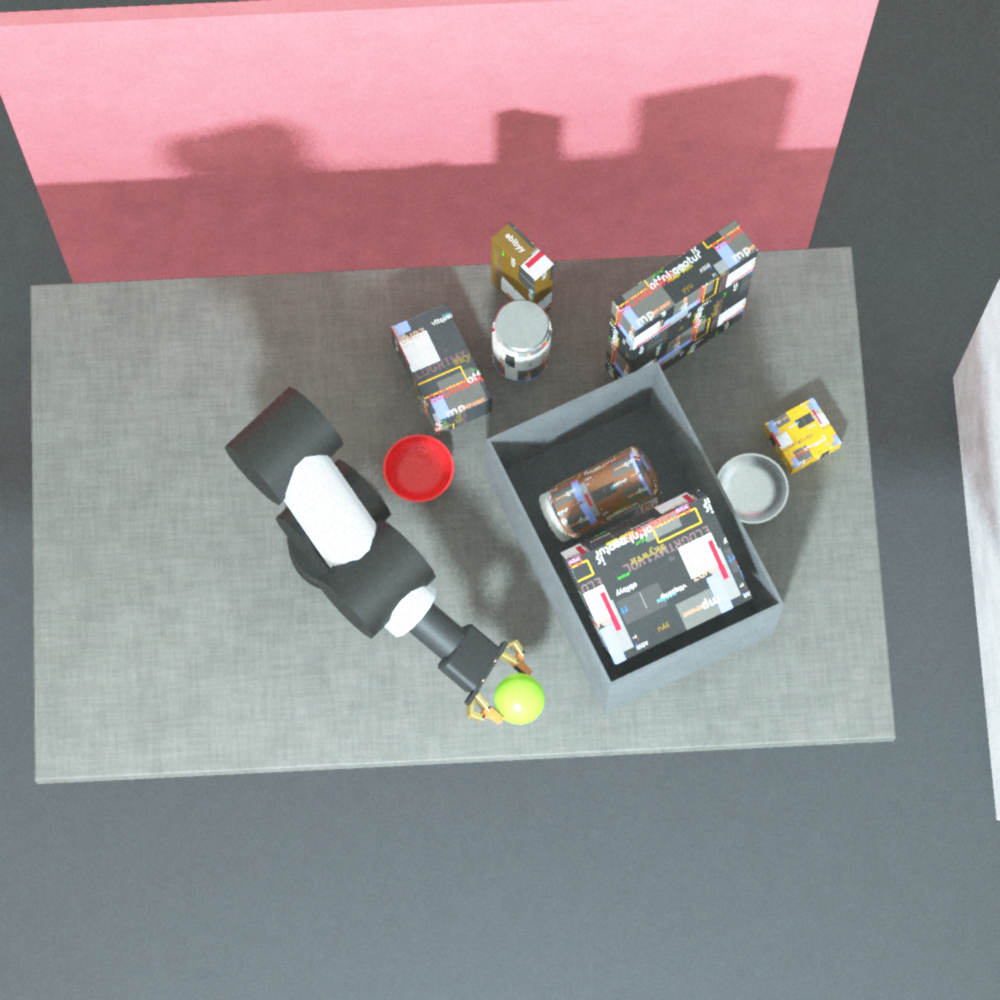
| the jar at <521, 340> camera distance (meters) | 4.12 |
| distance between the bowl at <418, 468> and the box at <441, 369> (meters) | 0.14 |
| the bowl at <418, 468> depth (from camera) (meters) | 4.20 |
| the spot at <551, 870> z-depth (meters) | 4.72 |
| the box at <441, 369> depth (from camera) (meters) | 4.18 |
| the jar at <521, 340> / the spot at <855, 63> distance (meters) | 0.62 |
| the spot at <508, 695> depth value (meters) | 3.95 |
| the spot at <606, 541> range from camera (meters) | 3.95 |
